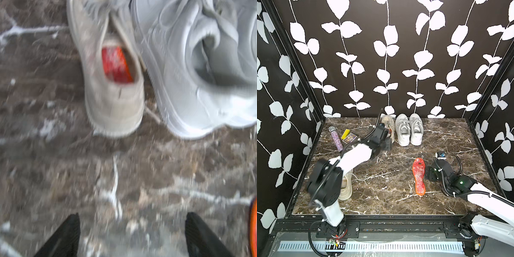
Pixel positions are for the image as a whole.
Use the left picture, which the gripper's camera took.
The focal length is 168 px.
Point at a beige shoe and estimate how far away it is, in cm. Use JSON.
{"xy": [114, 105], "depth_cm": 17.6}
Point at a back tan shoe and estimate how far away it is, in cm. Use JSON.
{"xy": [114, 83], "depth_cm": 16.5}
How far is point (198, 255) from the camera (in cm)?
8.1
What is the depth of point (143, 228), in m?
0.211
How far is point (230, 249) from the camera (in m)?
0.220
